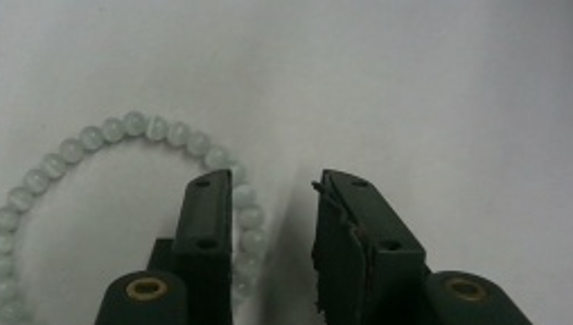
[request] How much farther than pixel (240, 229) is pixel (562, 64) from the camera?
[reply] Roughly 0.020 meters.
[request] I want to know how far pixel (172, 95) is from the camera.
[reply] Depth: 0.128 meters.
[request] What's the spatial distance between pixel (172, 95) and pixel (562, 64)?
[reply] Straight line: 0.101 meters.
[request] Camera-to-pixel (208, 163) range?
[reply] I'd estimate 0.121 meters.
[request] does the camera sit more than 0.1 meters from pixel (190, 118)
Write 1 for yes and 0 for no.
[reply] 1
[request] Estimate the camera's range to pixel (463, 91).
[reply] Depth: 0.132 meters.
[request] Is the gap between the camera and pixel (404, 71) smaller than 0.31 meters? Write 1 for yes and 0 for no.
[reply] 1
